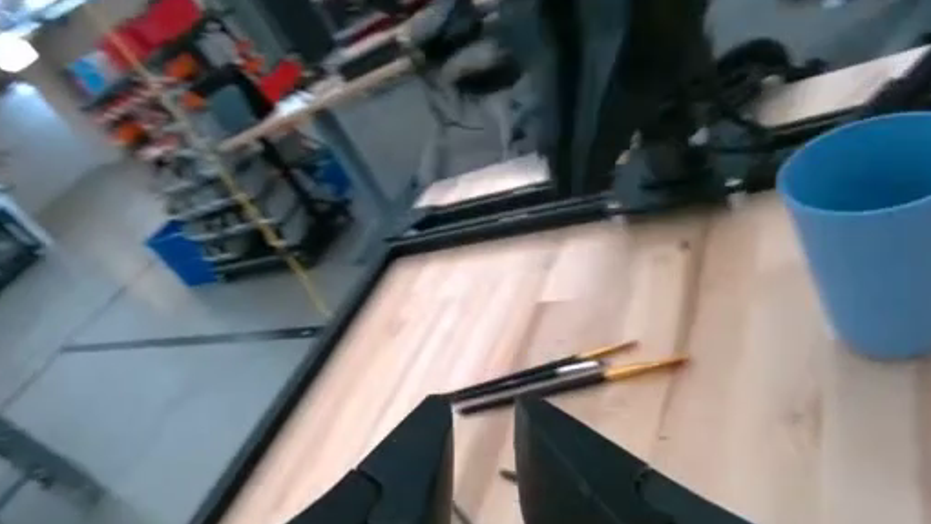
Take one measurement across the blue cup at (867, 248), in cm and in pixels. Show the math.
Actual size: about 13.2 cm
Edges: (847, 344), (897, 114)
Size in the image = sqrt((897 - 847)^2 + (344 - 114)^2) = 235 px
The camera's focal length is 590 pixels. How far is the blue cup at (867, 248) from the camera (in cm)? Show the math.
Depth = focal length * actual size / size in the image = 590 * 13.2 / 235 = 33.1 cm
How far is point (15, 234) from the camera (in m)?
5.345
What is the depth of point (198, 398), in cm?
271.0
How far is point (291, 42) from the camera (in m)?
2.997
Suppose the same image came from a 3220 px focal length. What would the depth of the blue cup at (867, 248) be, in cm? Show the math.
Depth = focal length * actual size / size in the image = 3220 * 13.2 / 235 = 180.9 cm
